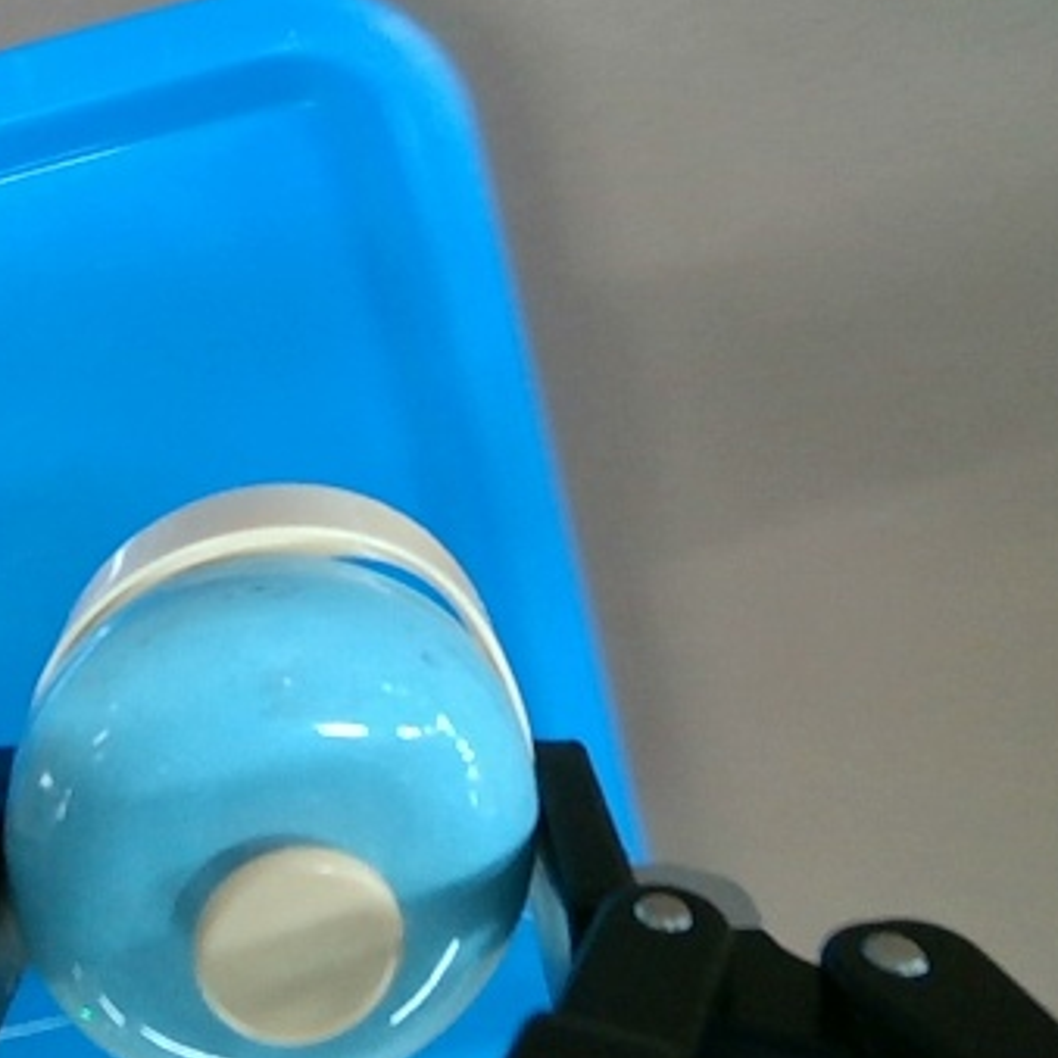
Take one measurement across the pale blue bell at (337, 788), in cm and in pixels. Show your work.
Actual size ≈ 5.5 cm
Edges: (12, 800), (536, 782)
Size in pixels = √((536 − 12)² + (800 − 782)²) = 524 px
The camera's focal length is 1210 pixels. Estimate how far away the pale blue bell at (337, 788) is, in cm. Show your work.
Distance = focal length × actual size ÷ size in pixels = 1210 × 5.5 ÷ 524 = 12.7 cm
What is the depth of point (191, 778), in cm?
11.6
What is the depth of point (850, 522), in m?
0.290
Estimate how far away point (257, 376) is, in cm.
27.8
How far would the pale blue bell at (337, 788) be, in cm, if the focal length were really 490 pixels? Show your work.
Distance = focal length × actual size ÷ size in pixels = 490 × 5.5 ÷ 524 = 5.1 cm
